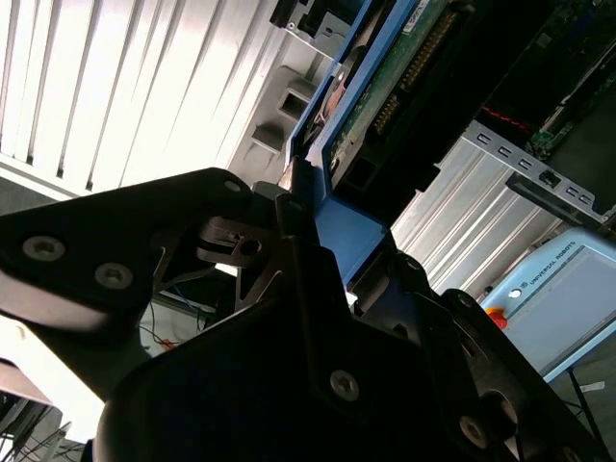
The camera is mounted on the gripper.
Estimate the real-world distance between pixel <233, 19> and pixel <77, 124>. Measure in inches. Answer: 9.4
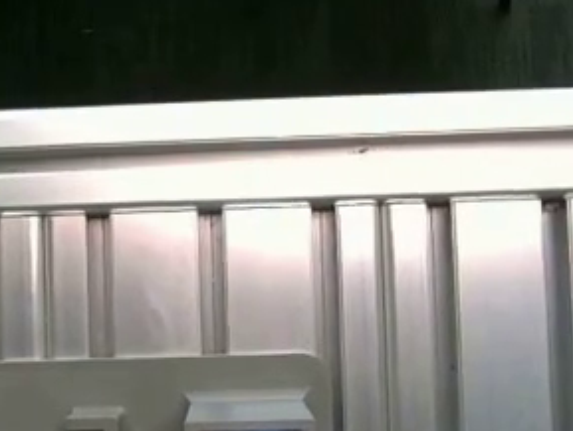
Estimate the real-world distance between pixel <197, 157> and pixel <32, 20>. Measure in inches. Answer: 34.8
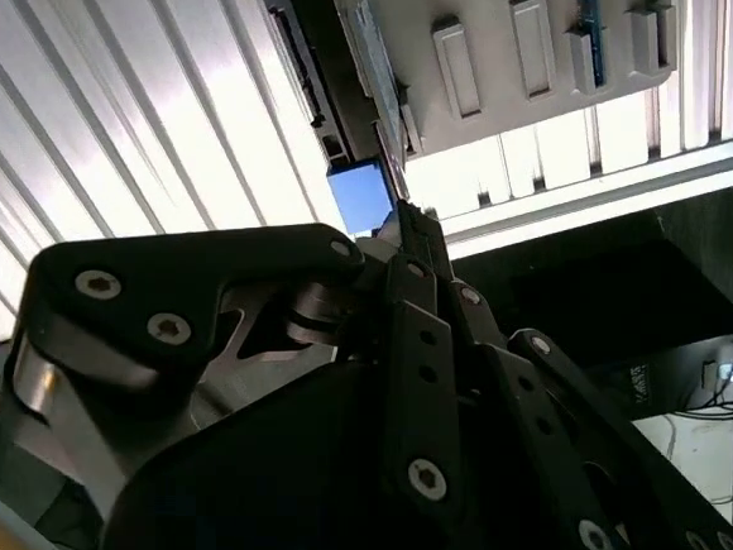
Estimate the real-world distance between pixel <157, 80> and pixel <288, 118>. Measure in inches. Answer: 3.4
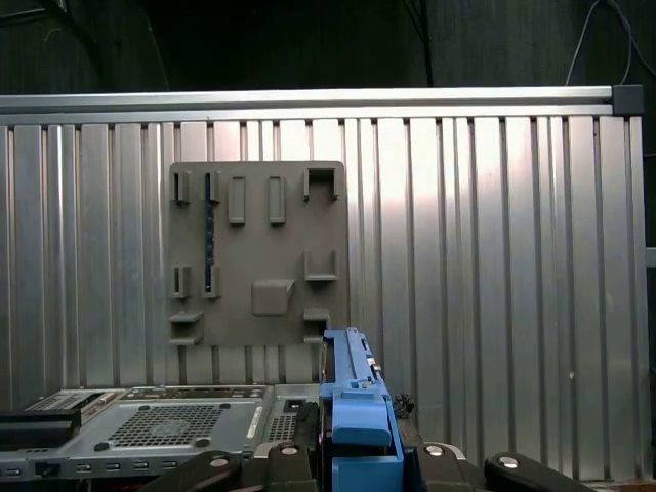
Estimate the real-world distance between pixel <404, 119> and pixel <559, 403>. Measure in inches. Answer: 15.7
